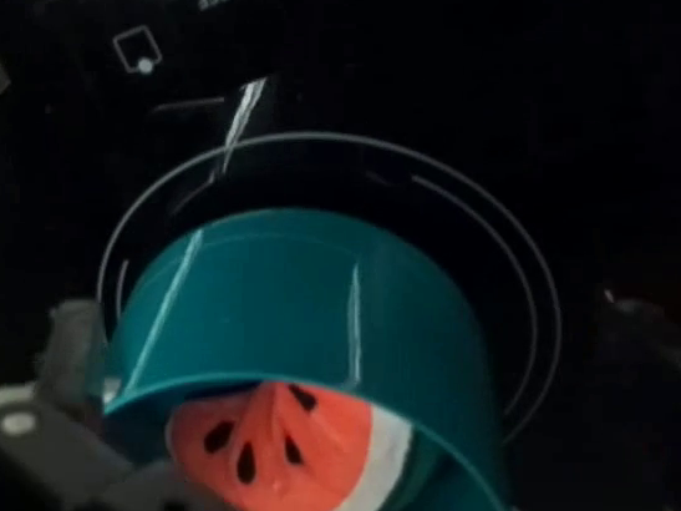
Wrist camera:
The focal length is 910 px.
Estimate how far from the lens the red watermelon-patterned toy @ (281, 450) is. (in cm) 25.6 cm
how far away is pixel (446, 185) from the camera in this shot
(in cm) 26.0 cm
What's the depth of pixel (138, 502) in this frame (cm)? 9.2 cm
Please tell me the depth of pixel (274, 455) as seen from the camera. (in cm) 25.7 cm
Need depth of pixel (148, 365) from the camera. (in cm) 20.4 cm
